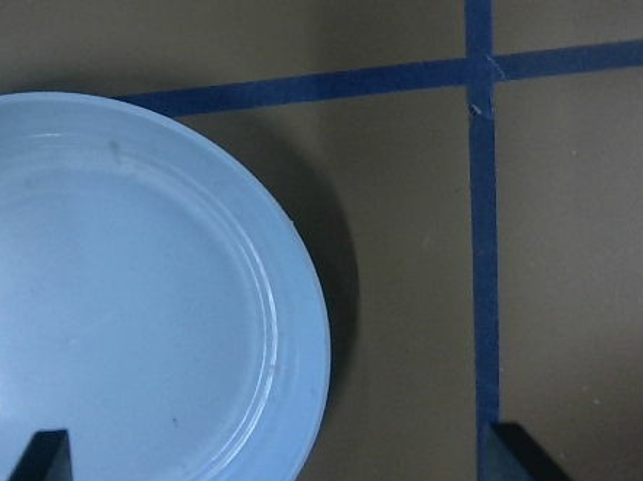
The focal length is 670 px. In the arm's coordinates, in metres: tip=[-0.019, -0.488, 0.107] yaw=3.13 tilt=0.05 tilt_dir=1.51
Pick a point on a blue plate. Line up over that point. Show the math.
Blue plate: at (42, 259)
Where the gripper would land: (255, 307)
Gap right in the picture ~ -0.082 m
Gap up in the picture ~ 0.021 m
Picture right, in the arm's axes = (cos(yaw), sin(yaw)) = (cos(3.13), sin(3.13)) = (-1.000, 0.012)
Picture up, in the arm's axes = (-sin(yaw), cos(yaw)) = (-0.012, -1.000)
Move = gap right * picture right + gap up * picture up = -0.082 * (-1.000, 0.012) + 0.021 * (-0.012, -1.000) = (0.082, -0.022) m
New position = tip + move = (-0.019, -0.488) + (0.082, -0.022) = (0.063, -0.510) m
Length of the move = sqrt(0.082**2 + (-0.022)**2) = 0.085 m
Lined up before the move (within 0.02 m)? 0.085 >= 0.02, so no
